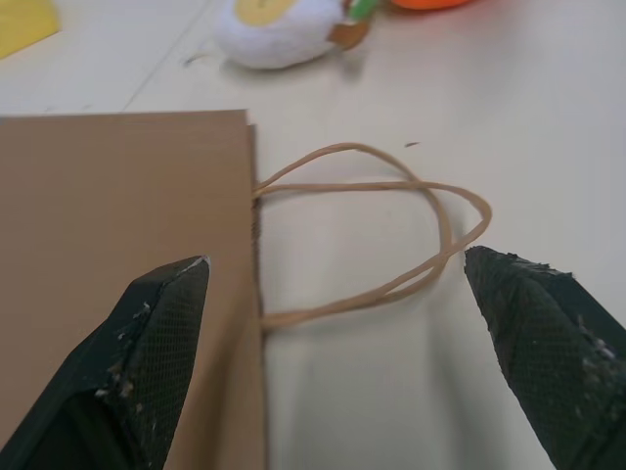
Operator: Please compare the spot at pixel (581,436) and the spot at pixel (335,325) and say which is nearer to the camera.
Robot: spot at pixel (581,436)
Operator: Please determine how far apart the spot at pixel (429,424) and the spot at pixel (302,303) are. I need it in metres. Just the number.
Robot: 0.064
Operator: Farther one, the spot at pixel (429,424) or the spot at pixel (595,331)?
Robot: spot at pixel (429,424)
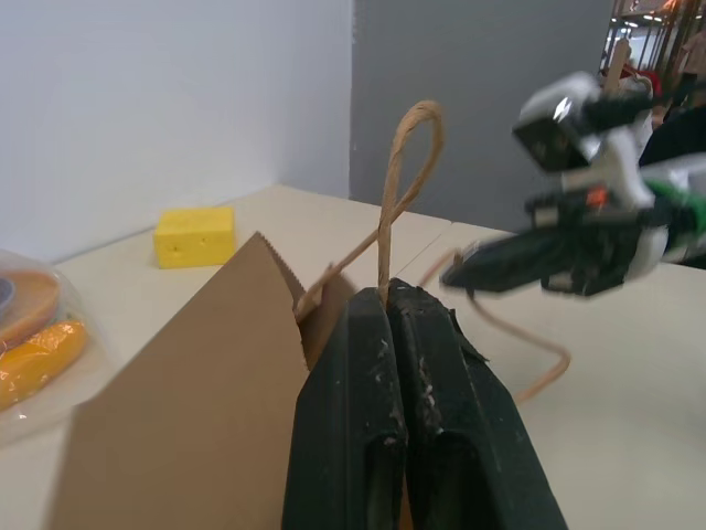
Operator: Please compare the spot at pixel (393,310) and the spot at pixel (543,159) and say which is nearer to the camera.
Robot: spot at pixel (393,310)
Operator: Please determine how far apart the spot at pixel (205,246) and the spot at pixel (502,400) are. I need it in metres. Just the number.
Robot: 0.528
Operator: Farther one, the spot at pixel (502,400) or the spot at pixel (205,246)?
Robot: spot at pixel (205,246)
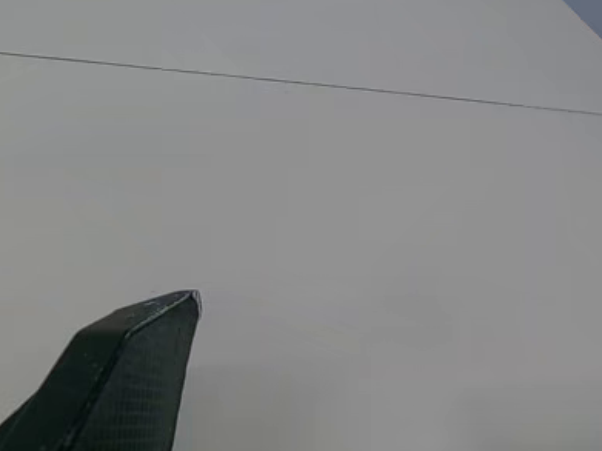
Operator: Please compare the spot at pixel (310,106) and the spot at pixel (46,436) and say which is nearer to the camera.
Robot: spot at pixel (46,436)
Operator: Please determine how far apart the spot at pixel (179,333) and the spot at pixel (254,79) are. I need it in metres. Just the number.
Robot: 0.171
Operator: Farther one, the spot at pixel (476,391) or the spot at pixel (462,103)?
Robot: spot at pixel (462,103)
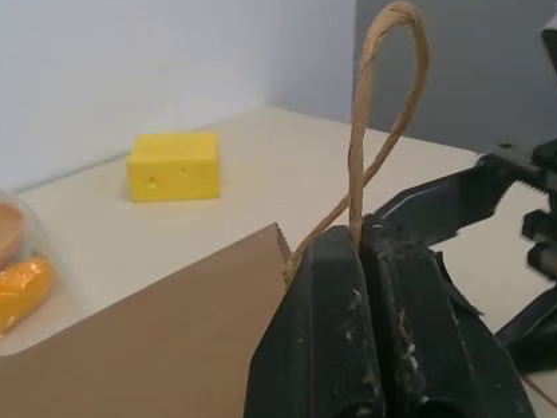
Operator: Please compare the spot at pixel (546,184) and the spot at pixel (522,347) and say which is nearer to the camera.
Robot: spot at pixel (522,347)
Operator: Please determine how far apart the spot at pixel (522,347) and the spot at pixel (194,168) are. I need it in metres. Just the number.
Robot: 0.471
Operator: Farther one, the spot at pixel (426,217) or the spot at pixel (64,307)?
Robot: spot at pixel (64,307)
